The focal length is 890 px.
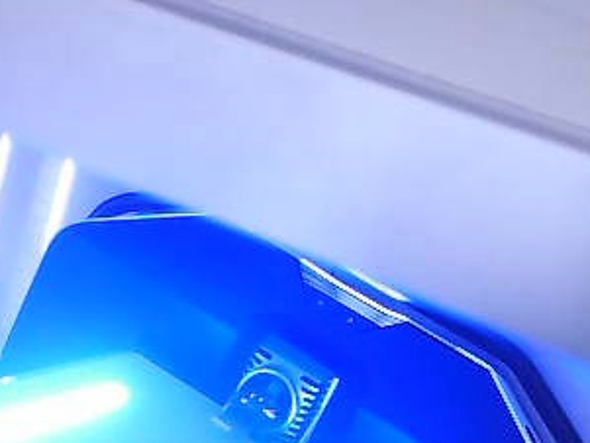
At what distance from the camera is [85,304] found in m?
0.846

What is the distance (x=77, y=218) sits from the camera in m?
0.981

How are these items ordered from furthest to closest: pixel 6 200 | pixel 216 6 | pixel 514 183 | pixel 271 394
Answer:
pixel 6 200
pixel 271 394
pixel 216 6
pixel 514 183

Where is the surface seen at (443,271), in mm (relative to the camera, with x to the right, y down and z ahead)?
(15, 5, 91)

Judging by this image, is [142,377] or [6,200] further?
[6,200]

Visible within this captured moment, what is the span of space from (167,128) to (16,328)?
2.698 feet

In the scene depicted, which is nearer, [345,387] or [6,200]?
[345,387]

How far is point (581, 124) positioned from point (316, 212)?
0.275ft

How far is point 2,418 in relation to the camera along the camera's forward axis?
624 mm

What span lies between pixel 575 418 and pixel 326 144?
0.811 meters

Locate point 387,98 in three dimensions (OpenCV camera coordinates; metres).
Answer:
(0.009, -0.013, 0.092)

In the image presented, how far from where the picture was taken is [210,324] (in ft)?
2.633

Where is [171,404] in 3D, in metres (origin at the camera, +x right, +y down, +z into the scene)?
(-0.101, 0.153, 0.781)

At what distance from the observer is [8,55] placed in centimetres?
10.9

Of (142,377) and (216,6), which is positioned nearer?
(216,6)

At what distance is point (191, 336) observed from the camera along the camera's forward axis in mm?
809

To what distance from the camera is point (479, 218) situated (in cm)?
8.9

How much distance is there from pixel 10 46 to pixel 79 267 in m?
0.762

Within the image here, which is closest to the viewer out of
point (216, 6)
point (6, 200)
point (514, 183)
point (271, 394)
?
point (514, 183)

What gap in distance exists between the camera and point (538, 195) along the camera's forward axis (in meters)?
0.086

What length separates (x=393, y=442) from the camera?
0.785 metres

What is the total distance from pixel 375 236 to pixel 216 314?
0.717 metres

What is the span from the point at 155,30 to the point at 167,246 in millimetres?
728
